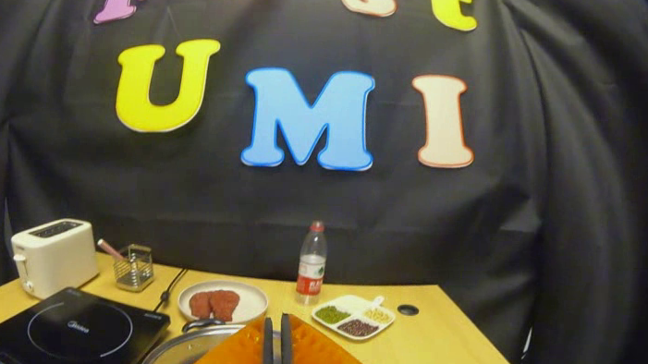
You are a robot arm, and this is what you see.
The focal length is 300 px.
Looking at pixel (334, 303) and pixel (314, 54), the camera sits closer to pixel (334, 303).
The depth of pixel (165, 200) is 735 mm.
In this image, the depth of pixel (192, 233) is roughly 745 mm.
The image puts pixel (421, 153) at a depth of 767 mm.
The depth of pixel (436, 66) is 765 mm.
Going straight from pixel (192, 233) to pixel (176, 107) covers 403 mm.
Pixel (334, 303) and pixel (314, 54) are 726 mm apart.
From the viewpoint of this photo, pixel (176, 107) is 723 mm away.
